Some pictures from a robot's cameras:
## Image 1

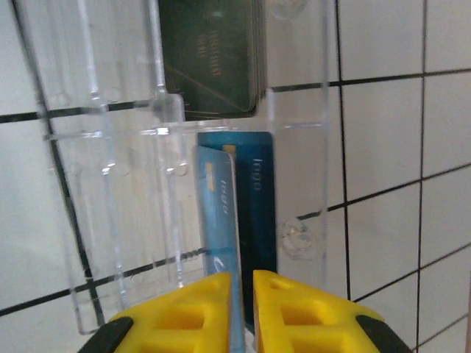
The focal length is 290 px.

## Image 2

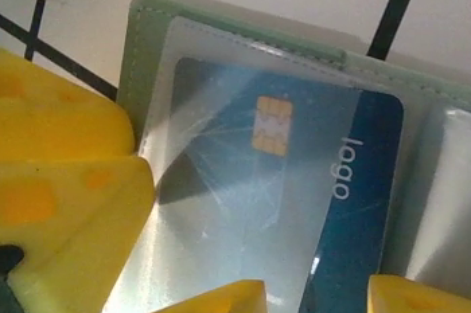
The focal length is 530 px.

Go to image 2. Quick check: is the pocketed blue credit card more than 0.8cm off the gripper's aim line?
Yes.

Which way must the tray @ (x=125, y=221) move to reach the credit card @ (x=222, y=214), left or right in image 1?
Right.

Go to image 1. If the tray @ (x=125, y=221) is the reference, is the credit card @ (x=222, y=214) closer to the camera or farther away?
Closer.

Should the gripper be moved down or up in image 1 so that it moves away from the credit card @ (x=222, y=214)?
Down.

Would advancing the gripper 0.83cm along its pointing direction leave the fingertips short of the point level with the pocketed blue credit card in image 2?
Yes.

